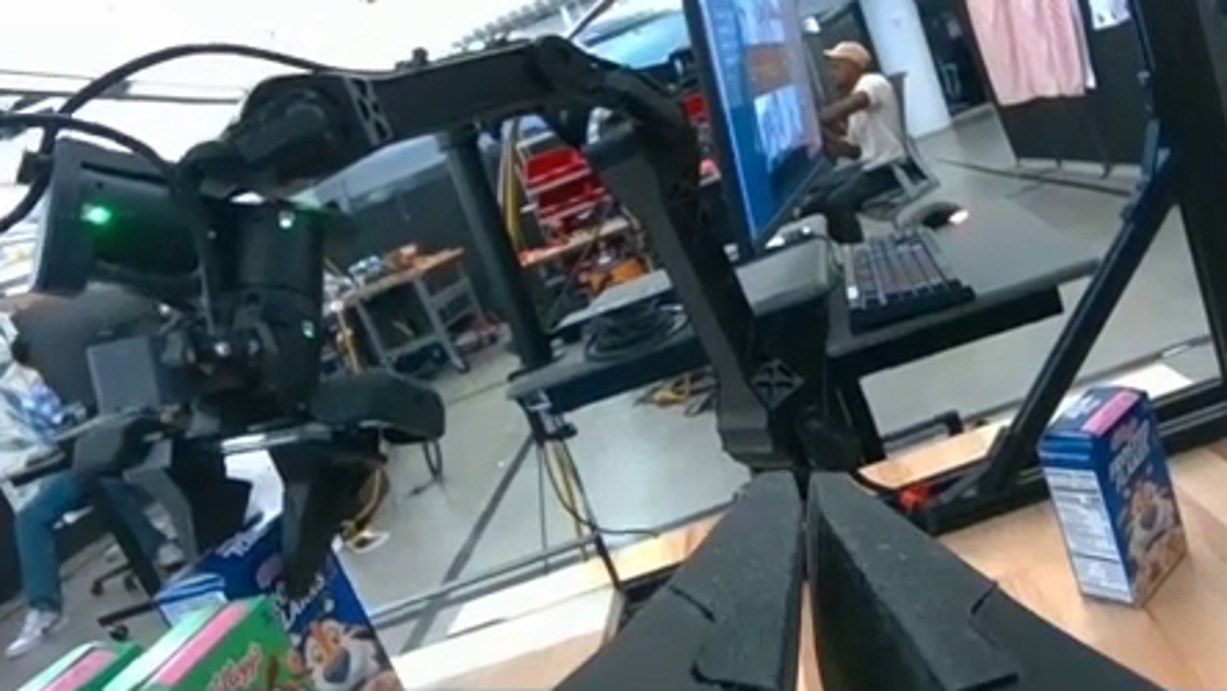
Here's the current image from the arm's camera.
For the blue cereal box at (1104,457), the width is 7.9 centimetres.
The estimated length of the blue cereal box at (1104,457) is 13.8 centimetres.
